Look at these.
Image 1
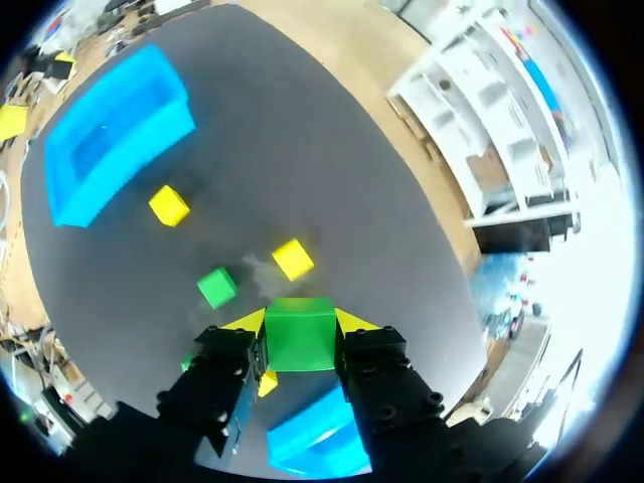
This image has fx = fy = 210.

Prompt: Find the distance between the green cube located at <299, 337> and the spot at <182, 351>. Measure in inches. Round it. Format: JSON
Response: {"answer_in": 8}

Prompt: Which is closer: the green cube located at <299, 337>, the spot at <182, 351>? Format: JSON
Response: {"answer": "green cube located at <299, 337>"}

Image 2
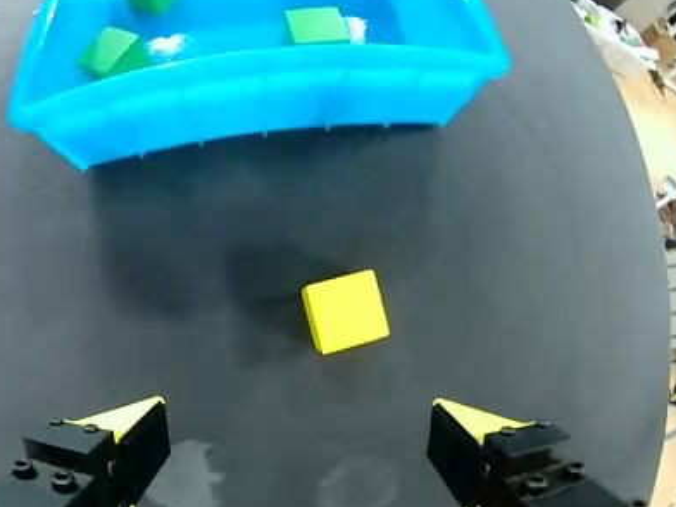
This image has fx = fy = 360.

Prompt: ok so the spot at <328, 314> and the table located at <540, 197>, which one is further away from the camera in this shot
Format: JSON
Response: {"answer": "table located at <540, 197>"}

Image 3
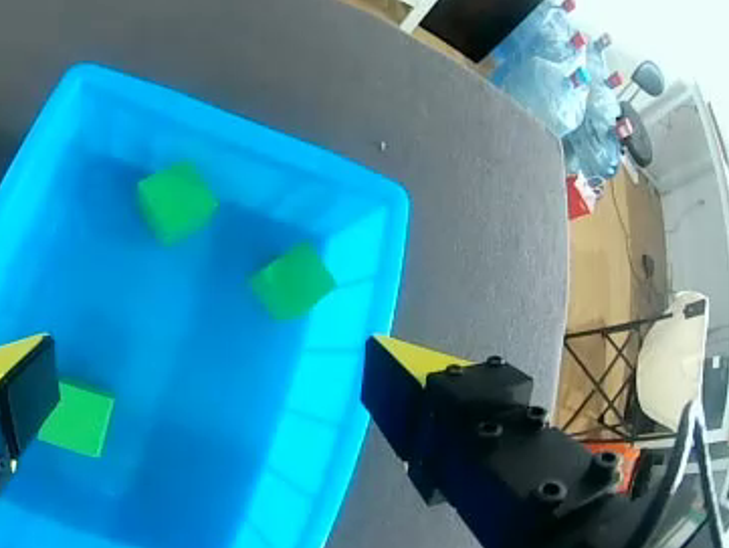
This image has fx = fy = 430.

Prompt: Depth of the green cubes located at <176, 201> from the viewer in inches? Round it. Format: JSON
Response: {"answer_in": 7}

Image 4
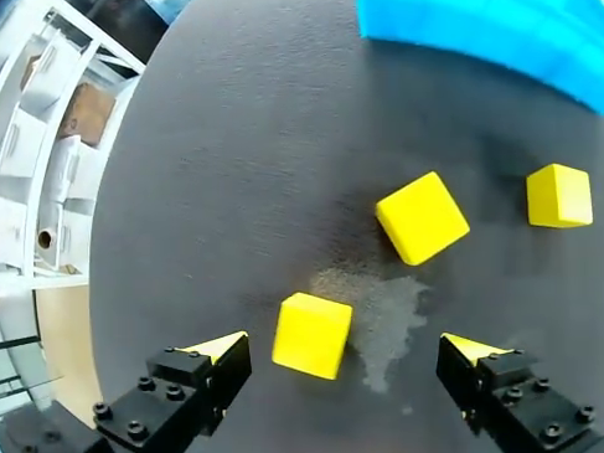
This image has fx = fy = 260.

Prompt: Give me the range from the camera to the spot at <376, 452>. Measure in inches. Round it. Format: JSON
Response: {"answer_in": 5}

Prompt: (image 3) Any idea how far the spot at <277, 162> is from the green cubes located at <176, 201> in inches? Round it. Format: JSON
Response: {"answer_in": 2}

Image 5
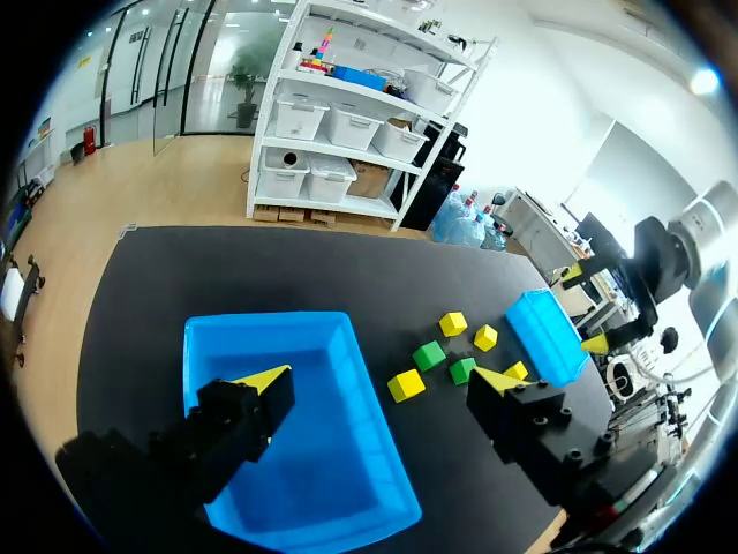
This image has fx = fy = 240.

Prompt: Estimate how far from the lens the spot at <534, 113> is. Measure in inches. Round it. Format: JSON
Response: {"answer_in": 70}

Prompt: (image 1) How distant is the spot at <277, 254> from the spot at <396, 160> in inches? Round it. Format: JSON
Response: {"answer_in": 9}

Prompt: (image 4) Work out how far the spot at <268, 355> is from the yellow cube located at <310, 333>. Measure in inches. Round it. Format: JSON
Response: {"answer_in": 2}

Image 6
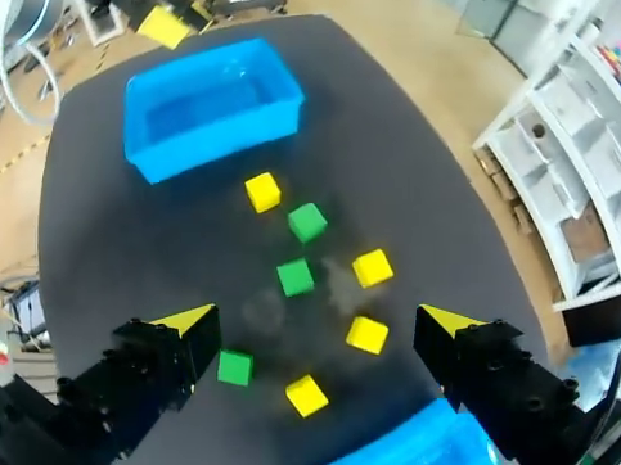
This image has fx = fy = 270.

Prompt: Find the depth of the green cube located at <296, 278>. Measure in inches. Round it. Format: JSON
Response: {"answer_in": 11}

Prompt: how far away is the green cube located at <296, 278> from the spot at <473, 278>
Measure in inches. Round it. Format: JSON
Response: {"answer_in": 9}

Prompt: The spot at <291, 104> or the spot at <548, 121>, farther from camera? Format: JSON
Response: {"answer": "spot at <548, 121>"}

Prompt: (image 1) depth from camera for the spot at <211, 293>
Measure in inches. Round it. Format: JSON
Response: {"answer_in": 8}

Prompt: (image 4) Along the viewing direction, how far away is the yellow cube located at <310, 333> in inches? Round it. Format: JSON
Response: {"answer_in": 4}

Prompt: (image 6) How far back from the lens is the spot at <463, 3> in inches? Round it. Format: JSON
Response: {"answer_in": 79}

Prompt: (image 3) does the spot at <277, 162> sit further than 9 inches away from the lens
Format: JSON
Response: {"answer": false}

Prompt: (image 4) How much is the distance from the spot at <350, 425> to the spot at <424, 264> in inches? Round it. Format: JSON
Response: {"answer_in": 4}

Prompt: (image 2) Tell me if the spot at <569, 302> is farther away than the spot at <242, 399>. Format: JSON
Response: {"answer": true}

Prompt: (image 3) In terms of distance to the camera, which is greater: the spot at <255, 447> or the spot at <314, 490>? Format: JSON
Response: {"answer": "spot at <255, 447>"}

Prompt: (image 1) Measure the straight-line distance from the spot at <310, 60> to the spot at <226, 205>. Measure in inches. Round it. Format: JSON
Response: {"answer_in": 11}

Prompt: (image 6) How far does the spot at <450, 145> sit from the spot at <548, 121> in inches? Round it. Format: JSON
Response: {"answer_in": 24}

